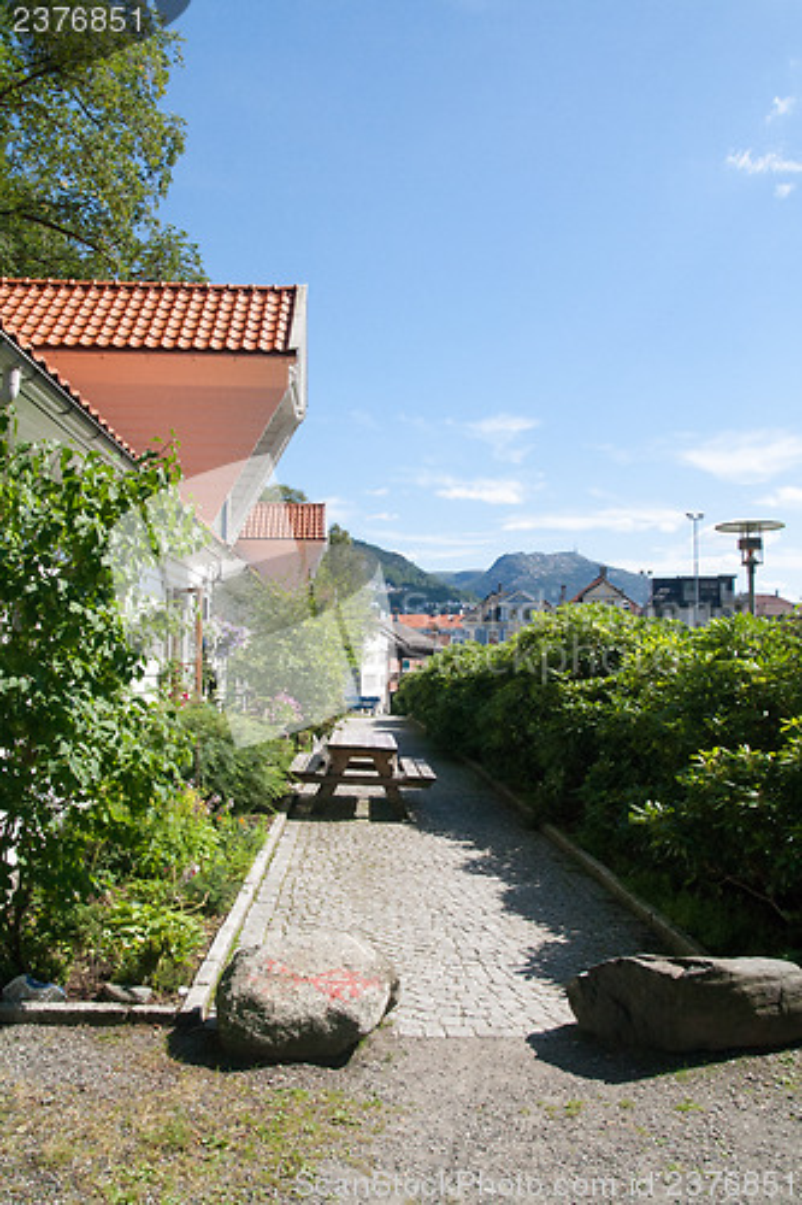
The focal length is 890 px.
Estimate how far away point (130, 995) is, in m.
4.012
